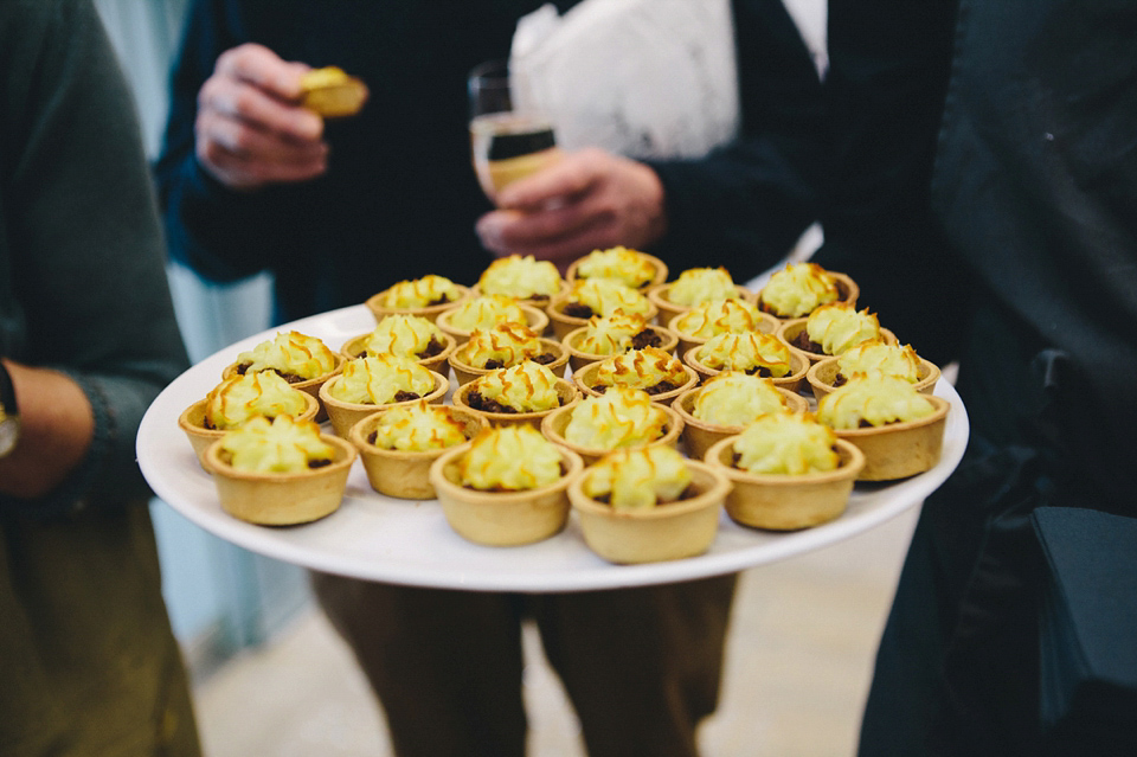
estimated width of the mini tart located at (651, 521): 5.2 centimetres
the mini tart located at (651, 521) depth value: 44.9 centimetres
